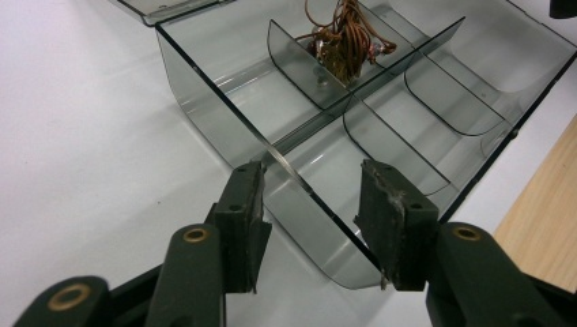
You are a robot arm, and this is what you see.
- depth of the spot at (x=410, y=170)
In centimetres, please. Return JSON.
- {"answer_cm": 13.4}
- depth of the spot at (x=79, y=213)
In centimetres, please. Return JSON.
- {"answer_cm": 11.8}
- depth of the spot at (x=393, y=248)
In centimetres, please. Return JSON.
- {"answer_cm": 6.2}
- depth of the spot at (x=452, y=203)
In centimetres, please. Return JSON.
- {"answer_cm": 8.8}
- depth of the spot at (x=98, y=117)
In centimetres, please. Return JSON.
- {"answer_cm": 14.0}
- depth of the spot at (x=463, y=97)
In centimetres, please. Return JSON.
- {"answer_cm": 16.0}
